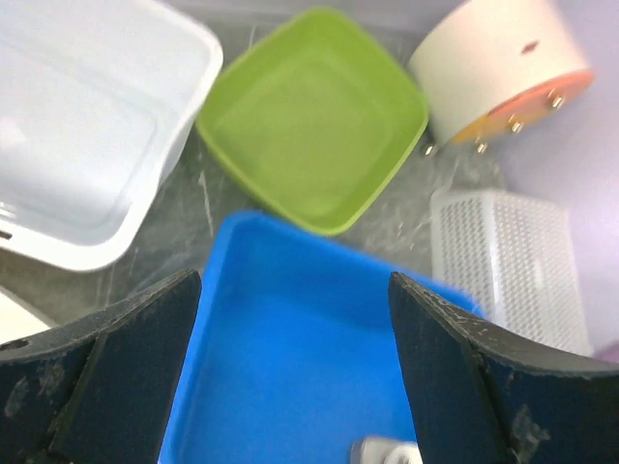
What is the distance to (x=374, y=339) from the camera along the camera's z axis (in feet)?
1.967

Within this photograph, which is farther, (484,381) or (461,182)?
(461,182)

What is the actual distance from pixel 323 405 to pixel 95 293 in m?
0.335

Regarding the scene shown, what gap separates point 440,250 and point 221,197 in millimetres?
385

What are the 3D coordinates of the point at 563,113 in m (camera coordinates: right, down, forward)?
(0.484, -0.230, 0.710)

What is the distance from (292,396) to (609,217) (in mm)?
625

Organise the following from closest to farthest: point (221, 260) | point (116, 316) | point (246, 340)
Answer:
point (116, 316) < point (221, 260) < point (246, 340)

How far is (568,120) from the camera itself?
0.704 meters

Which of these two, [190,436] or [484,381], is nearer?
[484,381]

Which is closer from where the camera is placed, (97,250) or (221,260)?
(97,250)

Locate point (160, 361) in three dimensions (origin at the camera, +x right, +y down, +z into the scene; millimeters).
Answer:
(-46, 39, 117)

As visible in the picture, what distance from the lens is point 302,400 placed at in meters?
0.515

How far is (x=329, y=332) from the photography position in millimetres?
567

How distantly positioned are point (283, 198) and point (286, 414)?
0.310 metres

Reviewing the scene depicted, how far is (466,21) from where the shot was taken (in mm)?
555

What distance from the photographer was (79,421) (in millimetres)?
78

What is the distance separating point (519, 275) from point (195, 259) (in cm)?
50.0

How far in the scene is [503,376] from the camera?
0.070 meters

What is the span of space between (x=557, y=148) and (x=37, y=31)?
87.9 centimetres

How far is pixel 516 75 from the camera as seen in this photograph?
524 mm

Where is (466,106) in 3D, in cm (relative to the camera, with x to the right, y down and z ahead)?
(24.3, -19.6, 57.8)

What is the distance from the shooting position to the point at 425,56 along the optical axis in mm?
622

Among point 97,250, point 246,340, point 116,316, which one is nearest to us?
point 116,316
